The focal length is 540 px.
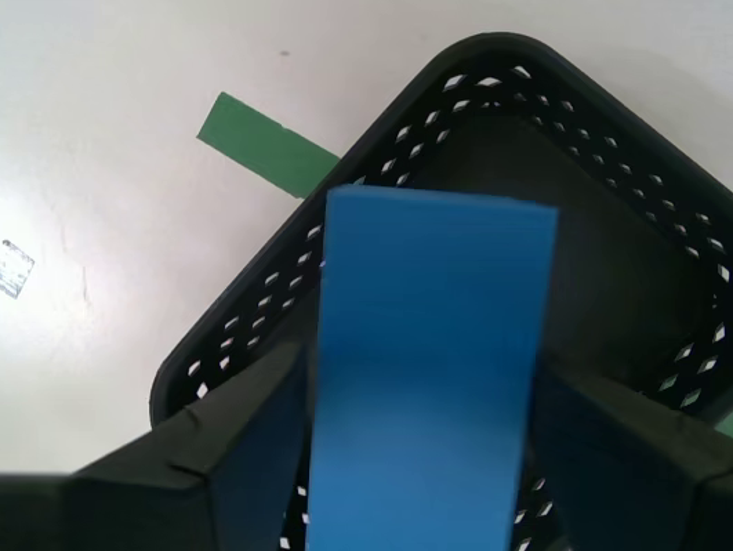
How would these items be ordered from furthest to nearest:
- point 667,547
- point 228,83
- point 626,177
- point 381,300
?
point 228,83 → point 626,177 → point 381,300 → point 667,547

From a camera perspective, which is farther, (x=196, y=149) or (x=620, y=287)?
(x=196, y=149)

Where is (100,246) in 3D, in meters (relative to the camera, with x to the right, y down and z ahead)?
(-0.135, -0.015, 0.269)

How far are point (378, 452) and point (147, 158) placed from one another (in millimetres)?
215

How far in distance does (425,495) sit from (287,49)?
20.8 cm

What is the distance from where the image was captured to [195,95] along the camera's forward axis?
0.254 metres

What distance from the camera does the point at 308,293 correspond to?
236 mm

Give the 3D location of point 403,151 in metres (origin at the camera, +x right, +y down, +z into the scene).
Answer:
(0.014, -0.046, 0.198)

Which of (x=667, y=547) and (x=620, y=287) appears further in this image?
(x=620, y=287)

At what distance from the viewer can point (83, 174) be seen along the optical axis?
0.270m

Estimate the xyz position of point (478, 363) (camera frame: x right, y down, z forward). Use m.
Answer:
(0.020, 0.016, 0.097)

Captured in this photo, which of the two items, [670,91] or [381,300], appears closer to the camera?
[381,300]

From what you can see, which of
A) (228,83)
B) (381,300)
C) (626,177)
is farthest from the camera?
(228,83)

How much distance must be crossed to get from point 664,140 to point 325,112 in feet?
0.456

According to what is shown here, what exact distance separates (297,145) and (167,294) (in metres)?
0.096

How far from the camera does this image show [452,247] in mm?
94

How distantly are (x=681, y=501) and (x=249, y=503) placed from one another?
0.053 m

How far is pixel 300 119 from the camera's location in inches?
9.47

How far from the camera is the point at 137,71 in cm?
26.2

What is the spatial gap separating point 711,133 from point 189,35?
0.762 feet

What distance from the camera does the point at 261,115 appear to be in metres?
0.245

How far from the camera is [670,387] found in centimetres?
19.0

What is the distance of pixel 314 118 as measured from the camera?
23.9 centimetres
